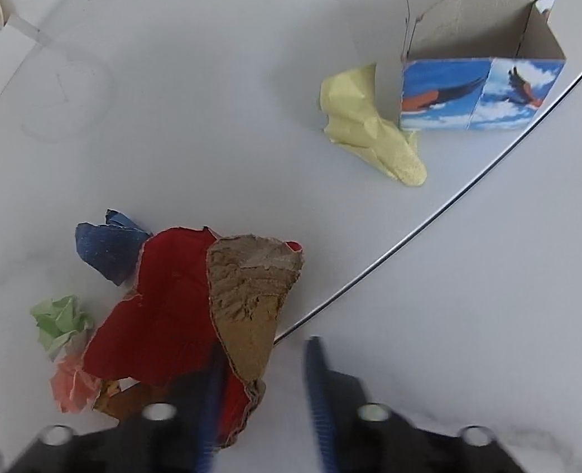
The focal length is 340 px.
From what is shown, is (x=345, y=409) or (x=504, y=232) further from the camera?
(x=504, y=232)

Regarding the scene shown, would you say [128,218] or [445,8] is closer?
[445,8]

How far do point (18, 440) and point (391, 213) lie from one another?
0.354 meters

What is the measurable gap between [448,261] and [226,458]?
129 mm

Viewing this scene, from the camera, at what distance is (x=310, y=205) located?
0.494ft

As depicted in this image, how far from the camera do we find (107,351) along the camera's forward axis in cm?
10.6

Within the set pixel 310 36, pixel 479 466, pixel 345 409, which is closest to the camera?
pixel 479 466

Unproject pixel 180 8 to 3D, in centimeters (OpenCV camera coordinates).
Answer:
(-9.2, -20.5, 24.5)

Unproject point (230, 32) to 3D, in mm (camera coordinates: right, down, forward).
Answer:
(-38, -142, 205)

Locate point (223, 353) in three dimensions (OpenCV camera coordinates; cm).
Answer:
(-2.0, 3.5, 9.6)

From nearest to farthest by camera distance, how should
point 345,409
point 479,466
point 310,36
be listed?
point 479,466 < point 345,409 < point 310,36

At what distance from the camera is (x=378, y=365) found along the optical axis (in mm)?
123

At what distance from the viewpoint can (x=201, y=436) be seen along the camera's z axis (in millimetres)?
68

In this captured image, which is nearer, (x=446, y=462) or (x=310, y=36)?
(x=446, y=462)

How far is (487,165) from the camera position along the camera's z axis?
0.125m

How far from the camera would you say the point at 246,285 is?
0.103 m

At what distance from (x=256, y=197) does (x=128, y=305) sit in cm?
7.8

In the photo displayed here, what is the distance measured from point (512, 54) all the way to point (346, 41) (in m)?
0.105

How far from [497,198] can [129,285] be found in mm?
190

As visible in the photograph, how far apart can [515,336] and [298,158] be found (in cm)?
12.1

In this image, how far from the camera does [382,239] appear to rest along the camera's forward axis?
13.5cm

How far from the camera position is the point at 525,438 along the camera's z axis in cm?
9.2

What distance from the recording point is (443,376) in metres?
0.112
